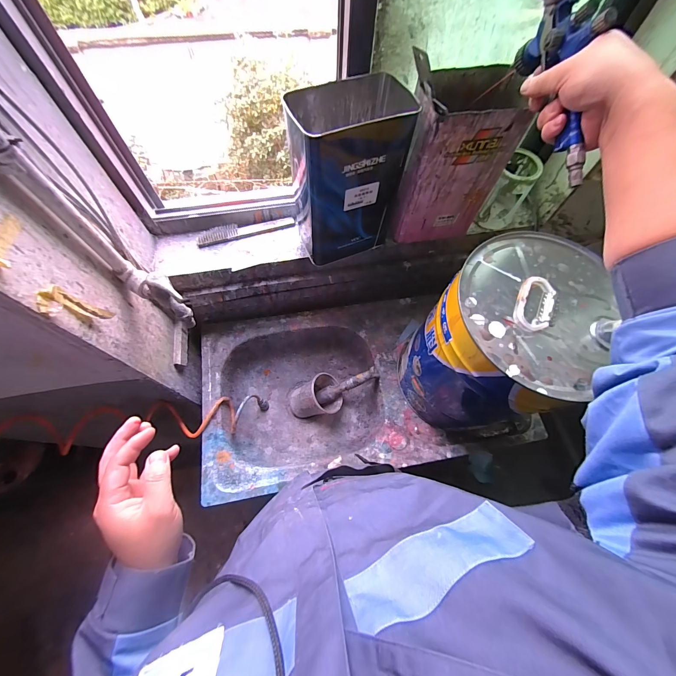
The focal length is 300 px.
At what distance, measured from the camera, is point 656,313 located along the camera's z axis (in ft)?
0.80

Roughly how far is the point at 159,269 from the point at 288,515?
510 mm

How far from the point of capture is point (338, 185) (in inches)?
17.65

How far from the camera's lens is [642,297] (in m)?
0.26

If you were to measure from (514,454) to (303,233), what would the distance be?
4.144 feet

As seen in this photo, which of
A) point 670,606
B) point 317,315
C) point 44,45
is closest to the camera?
point 670,606

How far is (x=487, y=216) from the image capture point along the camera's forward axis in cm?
64.5

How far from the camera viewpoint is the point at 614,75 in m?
0.26

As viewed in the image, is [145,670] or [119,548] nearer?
[145,670]

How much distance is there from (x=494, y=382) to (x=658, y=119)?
0.29m

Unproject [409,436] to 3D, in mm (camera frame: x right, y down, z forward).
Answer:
(155, 214, 654)

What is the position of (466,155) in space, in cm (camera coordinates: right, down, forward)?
(19.9, -28.1, 46.1)

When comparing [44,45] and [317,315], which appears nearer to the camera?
[44,45]

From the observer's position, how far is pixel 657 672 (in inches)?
5.24

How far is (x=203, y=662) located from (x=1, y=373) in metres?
0.48

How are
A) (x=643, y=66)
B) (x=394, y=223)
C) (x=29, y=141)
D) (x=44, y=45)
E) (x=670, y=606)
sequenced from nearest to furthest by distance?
(x=670, y=606), (x=643, y=66), (x=29, y=141), (x=44, y=45), (x=394, y=223)

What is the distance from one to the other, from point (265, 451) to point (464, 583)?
61.1cm

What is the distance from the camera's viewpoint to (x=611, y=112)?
0.891 ft

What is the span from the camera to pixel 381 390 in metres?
0.70

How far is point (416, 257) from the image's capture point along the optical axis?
0.67m

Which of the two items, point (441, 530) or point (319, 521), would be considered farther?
point (319, 521)

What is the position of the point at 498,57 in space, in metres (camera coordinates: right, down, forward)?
(0.254, -0.443, 0.473)

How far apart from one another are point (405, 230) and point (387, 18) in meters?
0.30
